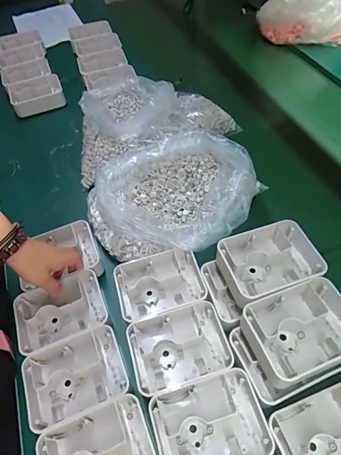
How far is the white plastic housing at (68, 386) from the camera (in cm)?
45.3
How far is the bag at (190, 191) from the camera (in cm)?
60.0
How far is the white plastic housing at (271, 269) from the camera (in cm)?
48.6
